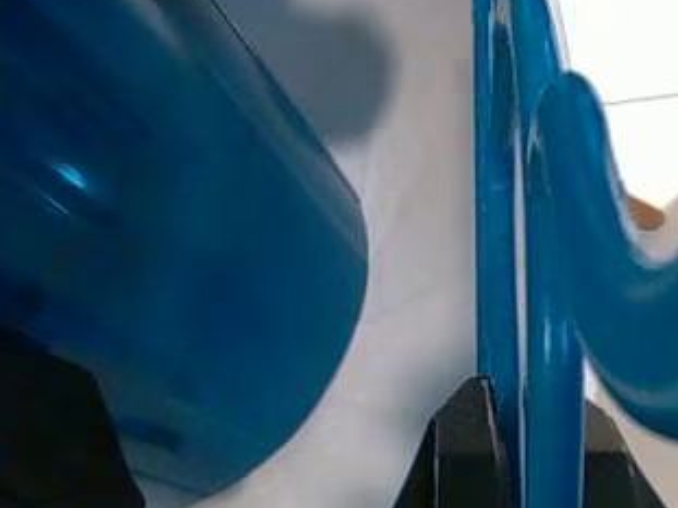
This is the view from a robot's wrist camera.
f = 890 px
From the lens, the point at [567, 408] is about 7cm away.
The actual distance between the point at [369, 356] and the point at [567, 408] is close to 35cm.
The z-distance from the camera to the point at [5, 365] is 24cm.
